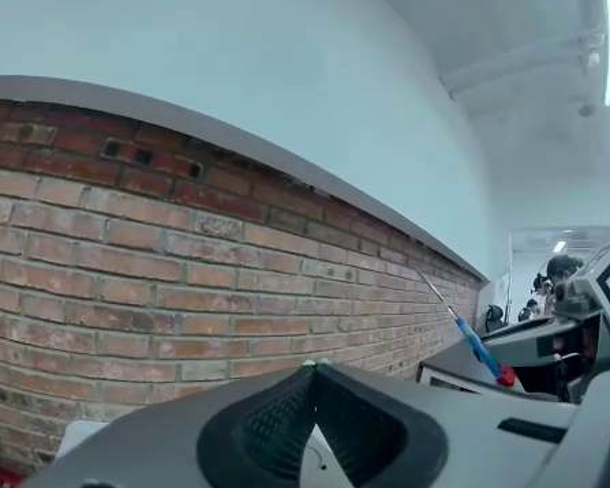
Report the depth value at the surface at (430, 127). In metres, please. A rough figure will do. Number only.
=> 0.95
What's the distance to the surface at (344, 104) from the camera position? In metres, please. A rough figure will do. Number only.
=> 0.55
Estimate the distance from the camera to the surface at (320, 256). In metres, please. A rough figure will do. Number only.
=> 0.64
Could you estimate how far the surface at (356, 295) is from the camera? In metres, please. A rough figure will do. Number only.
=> 0.73
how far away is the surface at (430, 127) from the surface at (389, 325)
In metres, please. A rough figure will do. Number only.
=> 1.05
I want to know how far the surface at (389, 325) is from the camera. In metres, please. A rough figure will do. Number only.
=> 0.85
